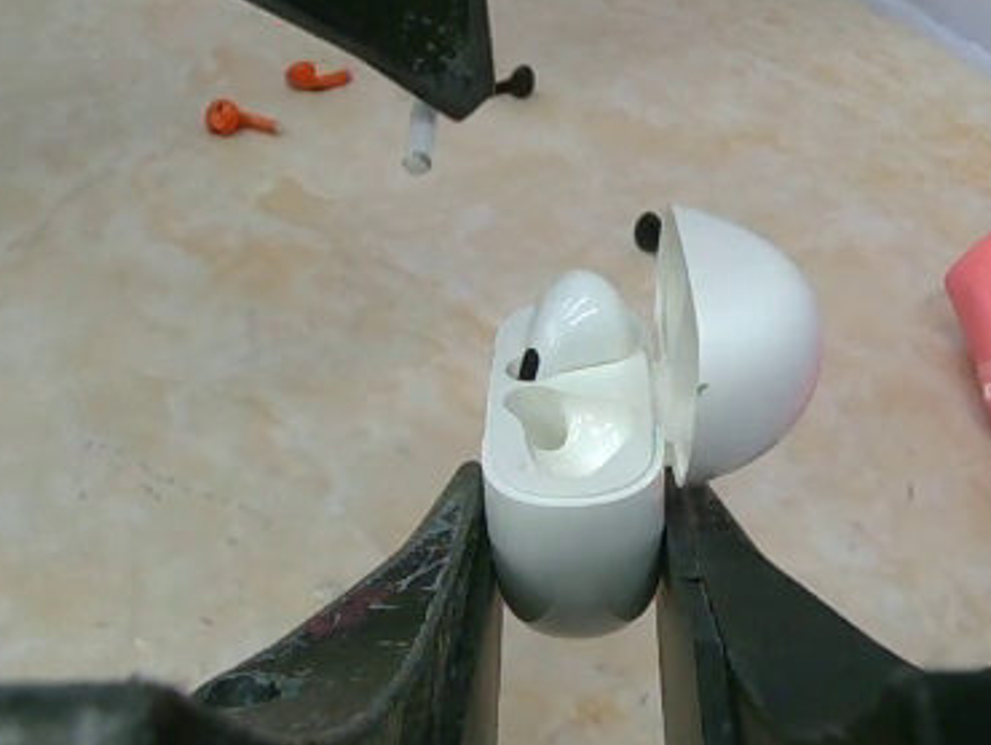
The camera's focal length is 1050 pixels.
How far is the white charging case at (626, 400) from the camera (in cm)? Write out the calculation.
Real span ≈ 4.6 cm
Opposite edges: (496, 563), (757, 240)
Span in pixels = √((757 - 496)² + (563 - 240)²) = 415 px
Distance = focal length · real span / span in pixels = 1050 · 4.6 / 415 = 11.6 cm
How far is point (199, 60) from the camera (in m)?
0.521
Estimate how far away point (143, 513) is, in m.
0.317
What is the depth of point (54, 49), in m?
0.506
